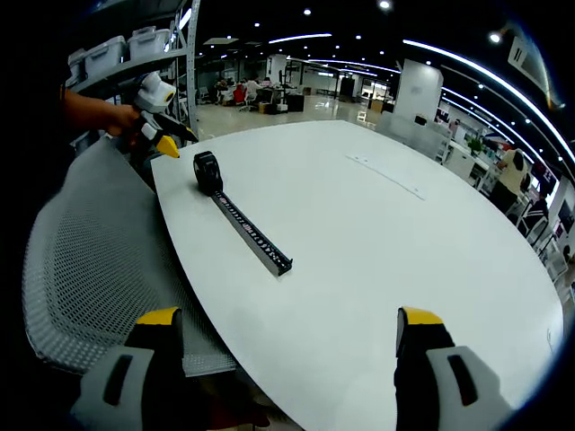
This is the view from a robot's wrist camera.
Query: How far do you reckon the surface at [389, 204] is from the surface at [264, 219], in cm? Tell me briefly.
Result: I get 30.2cm.
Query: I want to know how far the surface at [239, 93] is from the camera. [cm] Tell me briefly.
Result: Depth: 428.9cm.
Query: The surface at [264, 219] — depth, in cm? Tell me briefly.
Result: 34.8cm, roughly.
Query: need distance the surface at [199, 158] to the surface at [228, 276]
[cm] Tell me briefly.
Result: About 26.1cm apart.
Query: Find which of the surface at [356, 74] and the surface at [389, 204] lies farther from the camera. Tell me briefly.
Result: The surface at [356, 74] is further.
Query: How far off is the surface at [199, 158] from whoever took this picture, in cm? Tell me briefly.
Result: That's 35.8cm.
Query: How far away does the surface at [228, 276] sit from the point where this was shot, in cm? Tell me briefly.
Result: Roughly 25.5cm.
